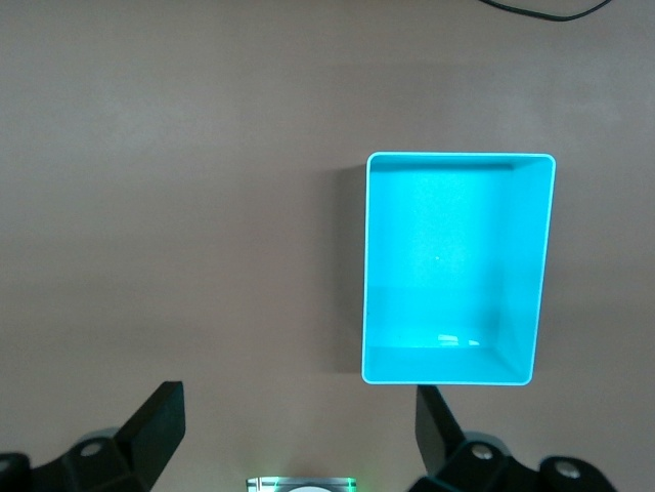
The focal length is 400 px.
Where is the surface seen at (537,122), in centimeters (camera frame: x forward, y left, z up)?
(56.9, -30.1, 18.1)

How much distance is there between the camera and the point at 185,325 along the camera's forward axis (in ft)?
2.076

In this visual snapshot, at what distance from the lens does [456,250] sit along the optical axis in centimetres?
60.4

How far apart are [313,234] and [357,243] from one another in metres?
0.068

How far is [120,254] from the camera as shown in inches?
24.16

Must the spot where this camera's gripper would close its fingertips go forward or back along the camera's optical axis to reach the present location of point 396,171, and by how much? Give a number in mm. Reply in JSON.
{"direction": "forward", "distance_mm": 420}

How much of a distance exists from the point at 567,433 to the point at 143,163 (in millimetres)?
805

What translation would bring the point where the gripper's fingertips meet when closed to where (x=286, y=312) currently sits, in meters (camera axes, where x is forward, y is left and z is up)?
(0.463, 0.059, -0.042)

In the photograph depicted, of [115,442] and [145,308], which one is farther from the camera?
[145,308]

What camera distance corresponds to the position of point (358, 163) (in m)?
0.584

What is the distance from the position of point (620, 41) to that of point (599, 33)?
0.106ft

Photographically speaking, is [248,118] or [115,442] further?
[248,118]

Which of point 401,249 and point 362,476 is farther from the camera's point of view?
point 362,476

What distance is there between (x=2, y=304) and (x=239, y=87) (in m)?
0.515

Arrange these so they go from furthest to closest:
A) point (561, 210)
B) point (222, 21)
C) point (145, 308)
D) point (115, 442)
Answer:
point (145, 308), point (561, 210), point (222, 21), point (115, 442)

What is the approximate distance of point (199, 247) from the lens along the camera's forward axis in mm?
610

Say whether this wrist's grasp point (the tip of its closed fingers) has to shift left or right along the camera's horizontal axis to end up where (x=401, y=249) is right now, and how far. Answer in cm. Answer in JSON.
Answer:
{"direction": "right", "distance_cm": 12.0}

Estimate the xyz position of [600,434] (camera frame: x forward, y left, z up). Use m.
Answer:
(0.653, -0.450, -0.310)

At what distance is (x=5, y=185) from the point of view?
0.597 metres

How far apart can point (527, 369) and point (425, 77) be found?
0.429 m

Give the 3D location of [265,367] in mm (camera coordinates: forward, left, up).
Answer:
(643, 105, -195)

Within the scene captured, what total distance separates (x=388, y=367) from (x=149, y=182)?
0.447 metres

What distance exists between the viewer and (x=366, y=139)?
57.8 cm

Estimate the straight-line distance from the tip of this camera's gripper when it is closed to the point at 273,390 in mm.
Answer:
523

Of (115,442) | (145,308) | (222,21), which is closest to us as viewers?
(115,442)

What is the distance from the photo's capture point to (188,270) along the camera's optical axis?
24.26 inches

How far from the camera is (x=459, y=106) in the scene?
56.7cm
